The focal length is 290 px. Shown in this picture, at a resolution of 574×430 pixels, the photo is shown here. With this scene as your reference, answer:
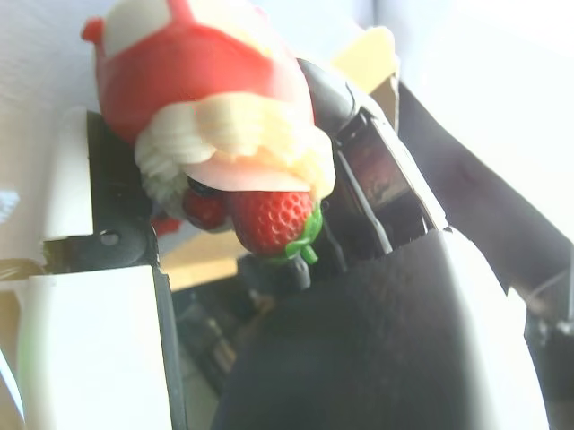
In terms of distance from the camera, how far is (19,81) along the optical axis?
21.2cm

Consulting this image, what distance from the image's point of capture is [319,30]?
0.23 m

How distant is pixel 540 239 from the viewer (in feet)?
1.58

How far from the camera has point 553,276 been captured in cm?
47.1

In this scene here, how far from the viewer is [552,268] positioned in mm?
474

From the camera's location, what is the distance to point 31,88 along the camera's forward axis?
22.1cm

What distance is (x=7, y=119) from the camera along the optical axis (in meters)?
0.23

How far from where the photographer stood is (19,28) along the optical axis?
0.19 meters

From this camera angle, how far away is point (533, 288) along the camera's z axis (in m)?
0.48
